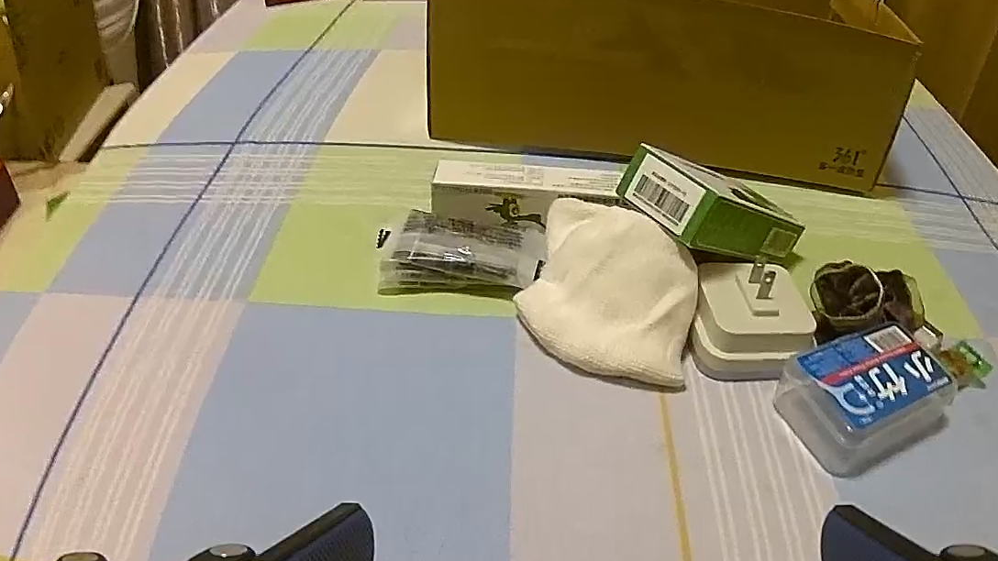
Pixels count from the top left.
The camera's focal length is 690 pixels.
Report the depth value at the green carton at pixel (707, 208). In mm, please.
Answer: 318 mm
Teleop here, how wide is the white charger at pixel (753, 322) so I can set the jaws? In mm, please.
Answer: 61 mm
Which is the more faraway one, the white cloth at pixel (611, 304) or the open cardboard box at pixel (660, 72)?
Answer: the open cardboard box
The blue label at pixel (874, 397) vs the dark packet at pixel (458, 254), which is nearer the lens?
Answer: the blue label
